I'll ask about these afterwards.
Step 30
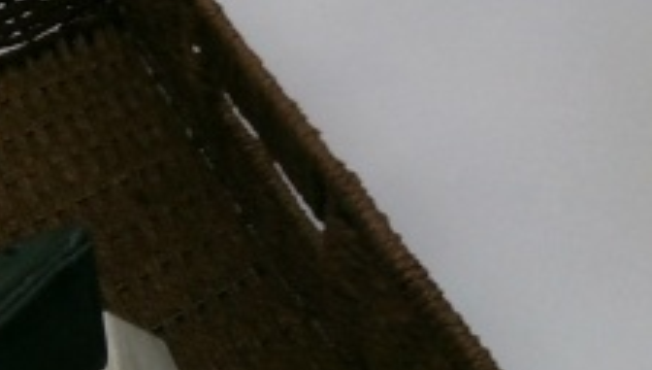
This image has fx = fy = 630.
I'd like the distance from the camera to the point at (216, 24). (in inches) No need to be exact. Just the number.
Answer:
8
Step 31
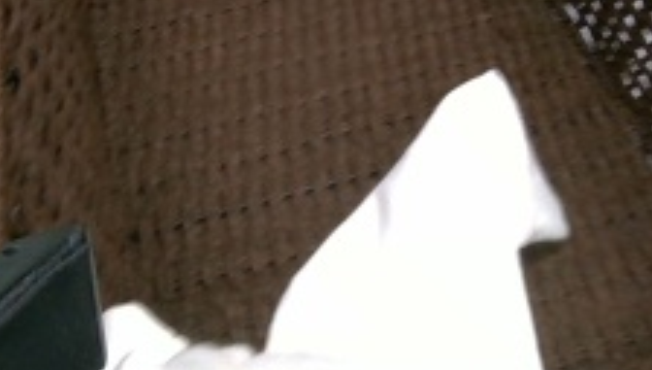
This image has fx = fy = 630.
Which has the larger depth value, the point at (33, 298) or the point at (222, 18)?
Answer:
point at (222, 18)
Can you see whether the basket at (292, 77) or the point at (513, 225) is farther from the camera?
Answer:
basket at (292, 77)
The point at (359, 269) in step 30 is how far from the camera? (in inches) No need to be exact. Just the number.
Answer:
7
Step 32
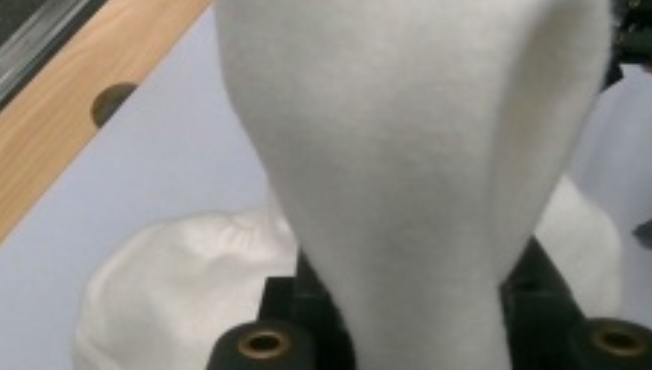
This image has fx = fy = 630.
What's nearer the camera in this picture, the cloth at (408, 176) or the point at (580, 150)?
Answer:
cloth at (408, 176)
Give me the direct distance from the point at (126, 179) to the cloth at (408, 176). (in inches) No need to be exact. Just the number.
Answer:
17
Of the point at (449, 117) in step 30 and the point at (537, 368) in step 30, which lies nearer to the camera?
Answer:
point at (537, 368) in step 30
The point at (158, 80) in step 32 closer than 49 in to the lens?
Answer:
Yes
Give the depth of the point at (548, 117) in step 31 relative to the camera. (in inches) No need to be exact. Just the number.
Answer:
12
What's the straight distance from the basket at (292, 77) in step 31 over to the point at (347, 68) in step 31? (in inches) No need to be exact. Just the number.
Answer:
1
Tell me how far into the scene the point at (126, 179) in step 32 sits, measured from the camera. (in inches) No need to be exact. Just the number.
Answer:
18
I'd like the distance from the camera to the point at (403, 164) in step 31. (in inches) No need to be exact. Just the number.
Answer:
10
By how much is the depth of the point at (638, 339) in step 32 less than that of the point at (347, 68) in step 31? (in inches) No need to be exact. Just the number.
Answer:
10
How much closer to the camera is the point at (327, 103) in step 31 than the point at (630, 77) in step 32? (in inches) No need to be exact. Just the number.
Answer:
7
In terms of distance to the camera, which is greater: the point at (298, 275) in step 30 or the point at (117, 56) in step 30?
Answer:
point at (117, 56) in step 30
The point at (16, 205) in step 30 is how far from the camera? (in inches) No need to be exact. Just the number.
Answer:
11
